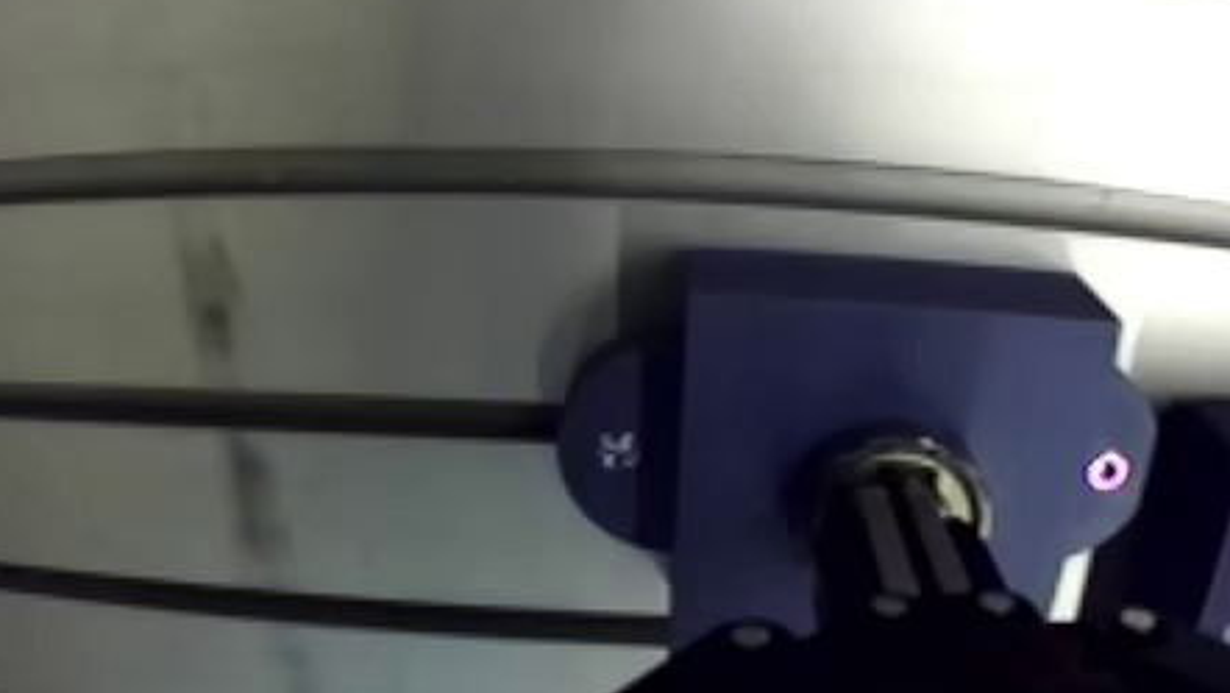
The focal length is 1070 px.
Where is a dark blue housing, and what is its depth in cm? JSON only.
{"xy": [741, 396], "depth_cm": 17.8}
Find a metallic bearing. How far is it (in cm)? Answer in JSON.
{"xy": [914, 466], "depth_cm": 17.7}
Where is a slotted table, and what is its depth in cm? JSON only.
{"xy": [365, 65], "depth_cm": 17.4}
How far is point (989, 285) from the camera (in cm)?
18.3
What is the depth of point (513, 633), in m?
0.234
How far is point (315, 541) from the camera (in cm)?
22.0
